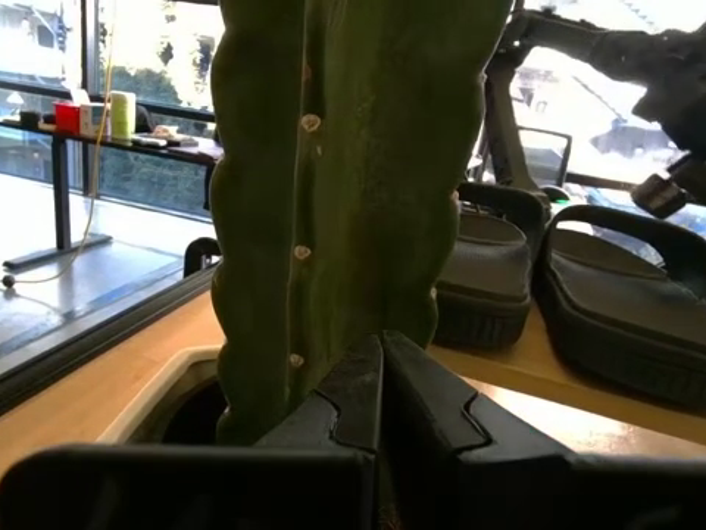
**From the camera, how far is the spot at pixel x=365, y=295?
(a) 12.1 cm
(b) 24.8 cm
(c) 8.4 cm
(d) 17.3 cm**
a

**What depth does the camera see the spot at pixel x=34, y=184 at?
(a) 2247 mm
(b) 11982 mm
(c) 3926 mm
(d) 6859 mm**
c

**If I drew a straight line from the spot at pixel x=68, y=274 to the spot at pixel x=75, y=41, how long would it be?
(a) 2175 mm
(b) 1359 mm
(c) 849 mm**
a

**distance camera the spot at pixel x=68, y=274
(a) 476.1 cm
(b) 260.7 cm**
b

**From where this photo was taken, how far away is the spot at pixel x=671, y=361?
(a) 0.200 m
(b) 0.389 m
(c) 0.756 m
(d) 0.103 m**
a

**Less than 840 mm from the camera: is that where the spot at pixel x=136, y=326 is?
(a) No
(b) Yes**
b

